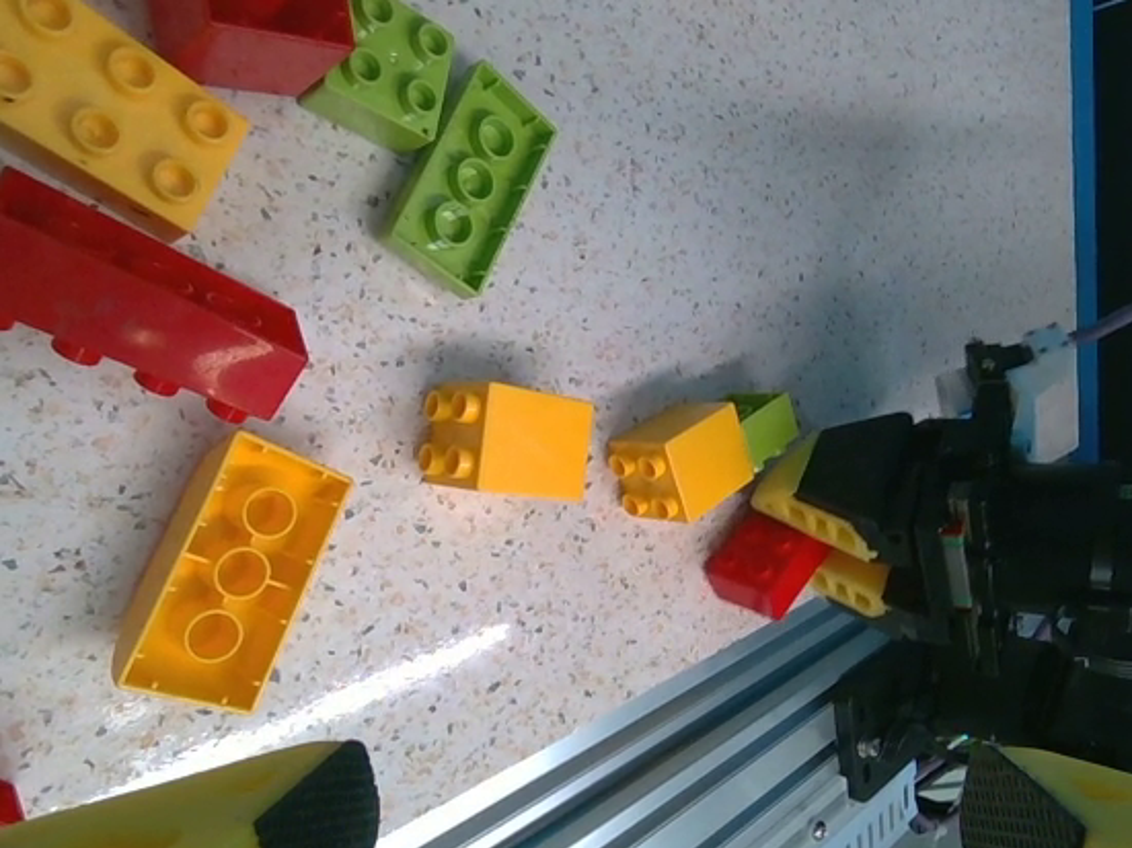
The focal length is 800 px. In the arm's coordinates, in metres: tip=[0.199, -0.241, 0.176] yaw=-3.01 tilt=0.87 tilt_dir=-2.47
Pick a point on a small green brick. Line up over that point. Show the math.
Small green brick: pixel (459, 204)
Spot straight below the gripper: (252, 602)
Offset right in the picture ≈ 0.062 m
Offset up in the picture ≈ 0.109 m
Picture right, in the arm's axes = (cos(yaw), sin(yaw)) = (cos(-3.01), sin(-3.01)) = (-0.991, -0.131)
Picture up, in the arm's axes = (-sin(yaw), cos(yaw)) = (0.131, -0.991)
Move = offset right · picture right + offset up · picture up = 0.062 · (-0.991, -0.131) + 0.109 · (0.131, -0.991) = (-0.047, -0.116) m
Goal = tip + move = (0.199, -0.241) + (-0.047, -0.116) = (0.152, -0.357) m
Length of the move = √((-0.047)² + (-0.116)²) = 0.125 m
Lined up to begin with (within 0.02 m)? 0.125 ≥ 0.02, so no
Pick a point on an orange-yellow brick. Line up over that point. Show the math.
Orange-yellow brick: pixel (93, 103)
Spot straight below the gripper: (252, 602)
Offset right in the picture ≈ -0.029 m
Offset up in the picture ≈ 0.111 m
Picture right, in the arm's axes = (cos(yaw), sin(yaw)) = (cos(-3.01), sin(-3.01)) = (-0.991, -0.131)
Picture up, in the arm's axes = (-sin(yaw), cos(yaw)) = (0.131, -0.991)
Move = offset right · picture right + offset up · picture up = -0.029 · (-0.991, -0.131) + 0.111 · (0.131, -0.991) = (0.043, -0.106) m
Goal = tip + move = (0.199, -0.241) + (0.043, -0.106) = (0.242, -0.347) m
Length of the move = √(0.043² + (-0.106)²) = 0.114 m
Lined up to begin with (within 0.02 m)? 0.114 ≥ 0.02, so no
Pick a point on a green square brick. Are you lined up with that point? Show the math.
Green square brick: pixel (769, 426)
Spot straight below the gripper: (252, 602)
Offset right in the picture ≈ 0.186 m
Offset up in the picture ≈ 0.045 m
Picture right, in the arm's axes = (cos(yaw), sin(yaw)) = (cos(-3.01), sin(-3.01)) = (-0.991, -0.131)
Picture up, in the arm's axes = (-sin(yaw), cos(yaw)) = (0.131, -0.991)
Move = offset right · picture right + offset up · picture up = 0.186 · (-0.991, -0.131) + 0.045 · (0.131, -0.991) = (-0.178, -0.069) m
Goal = tip + move = (0.199, -0.241) + (-0.178, -0.069) = (0.021, -0.310) m
Length of the move = √((-0.178)² + (-0.069)²) = 0.191 m
Lined up (within 0.02 m)? 0.191 ≥ 0.02, so no
